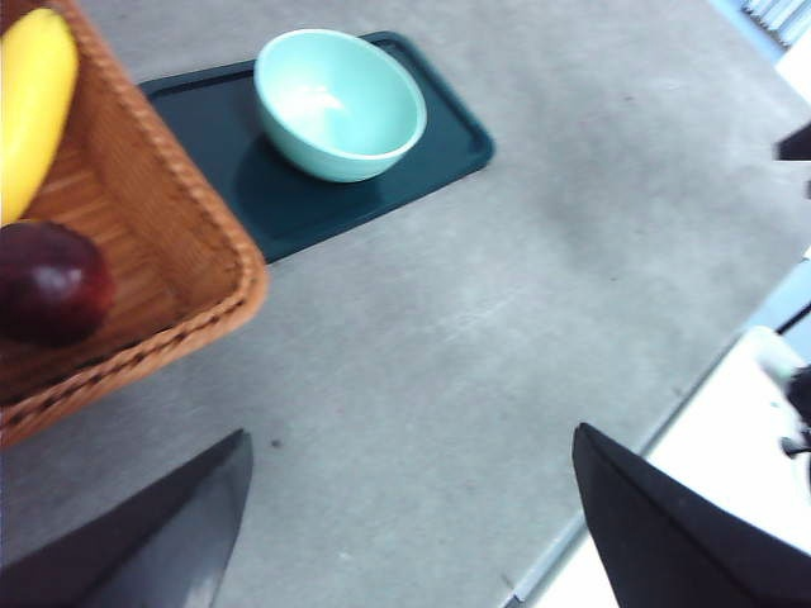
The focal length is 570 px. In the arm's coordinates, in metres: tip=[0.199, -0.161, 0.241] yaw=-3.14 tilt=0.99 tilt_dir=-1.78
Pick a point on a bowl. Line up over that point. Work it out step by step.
Bowl: pixel (340, 104)
Going straight down, the gripper lands at: (285, 595)
Gap right in the image ~ -0.006 m (measured parallel to the ground, though from here the point appears right of the landing spot)
Gap up in the image ~ 0.353 m
Image right, in the arm's axes = (cos(yaw), sin(yaw)) = (cos(-3.14), sin(-3.14)) = (-1.000, -0.002)
Image up, in the arm's axes = (-sin(yaw), cos(yaw)) = (0.002, -1.000)
Move = gap right * image right + gap up * image up = -0.006 * (-1.000, -0.002) + 0.353 * (0.002, -1.000) = (0.007, -0.353) m
Goal = tip + move = (0.199, -0.161) + (0.007, -0.353) = (0.206, -0.514) m
Distance to move = sqrt(0.007**2 + (-0.353)**2) = 0.353 m
Already lined up (within 0.02 m)? 0.353 >= 0.02, so no
